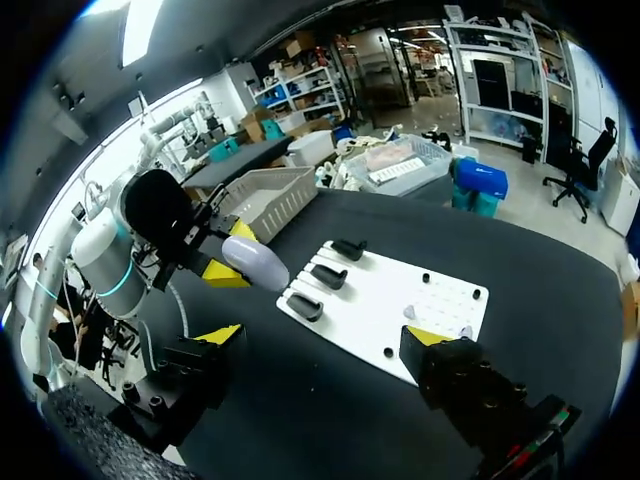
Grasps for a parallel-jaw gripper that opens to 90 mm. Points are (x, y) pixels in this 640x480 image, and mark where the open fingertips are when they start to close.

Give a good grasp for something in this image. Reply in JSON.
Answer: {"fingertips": [[395, 318], [422, 320]]}

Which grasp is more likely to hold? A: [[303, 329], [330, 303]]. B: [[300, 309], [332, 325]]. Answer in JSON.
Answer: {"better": "A", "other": "finger_hits_object"}

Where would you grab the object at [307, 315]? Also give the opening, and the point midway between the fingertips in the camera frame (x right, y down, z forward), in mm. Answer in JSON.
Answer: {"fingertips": [[298, 324], [318, 298]], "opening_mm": 50, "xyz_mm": [-23, 89, 302]}

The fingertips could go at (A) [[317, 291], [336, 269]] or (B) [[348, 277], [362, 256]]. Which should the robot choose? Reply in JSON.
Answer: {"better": "A", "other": "finger_hits_object"}

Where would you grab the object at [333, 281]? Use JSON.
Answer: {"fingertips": [[323, 292], [338, 270]]}

